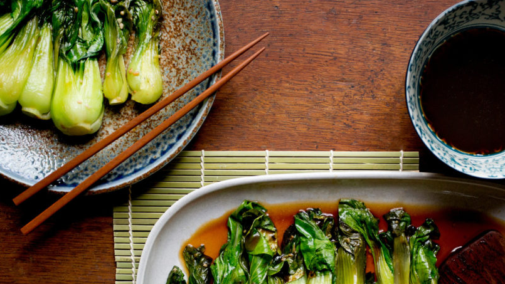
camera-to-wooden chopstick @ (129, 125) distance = 36.3 cm
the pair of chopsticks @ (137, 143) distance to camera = 36.3 cm
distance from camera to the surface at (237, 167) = 39.1 cm
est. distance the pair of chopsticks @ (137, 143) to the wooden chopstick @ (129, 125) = 1.5 cm
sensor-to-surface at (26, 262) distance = 40.1 cm
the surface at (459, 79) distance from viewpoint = 35.7 cm
